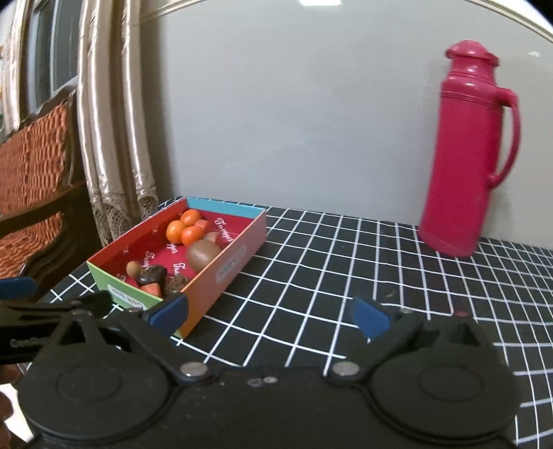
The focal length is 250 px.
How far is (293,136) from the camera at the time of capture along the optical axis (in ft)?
1.72

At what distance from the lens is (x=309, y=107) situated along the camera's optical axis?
48.3 centimetres

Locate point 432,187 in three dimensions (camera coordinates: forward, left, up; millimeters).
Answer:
(393, -292, 84)

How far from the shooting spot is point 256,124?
0.54 m

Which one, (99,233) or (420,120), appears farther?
(99,233)

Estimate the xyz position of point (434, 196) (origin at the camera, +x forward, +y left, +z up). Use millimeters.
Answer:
(386, -292, 68)

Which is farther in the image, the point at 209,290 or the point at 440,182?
the point at 440,182

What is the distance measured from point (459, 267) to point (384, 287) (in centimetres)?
16.7

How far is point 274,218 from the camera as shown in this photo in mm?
515

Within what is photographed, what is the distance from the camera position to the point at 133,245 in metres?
0.36

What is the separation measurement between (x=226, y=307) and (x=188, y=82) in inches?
21.80

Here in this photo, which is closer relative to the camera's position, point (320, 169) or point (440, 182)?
point (440, 182)

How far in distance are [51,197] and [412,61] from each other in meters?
0.95

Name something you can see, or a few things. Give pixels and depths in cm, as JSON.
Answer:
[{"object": "brown kiwi", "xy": [202, 255], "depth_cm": 33.0}, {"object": "tall pink thermos", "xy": [468, 162], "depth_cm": 30.9}]

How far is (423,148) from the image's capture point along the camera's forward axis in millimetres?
430

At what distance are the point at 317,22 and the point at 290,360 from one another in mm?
585

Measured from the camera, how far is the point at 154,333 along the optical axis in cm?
7.1

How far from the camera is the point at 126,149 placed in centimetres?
59.4
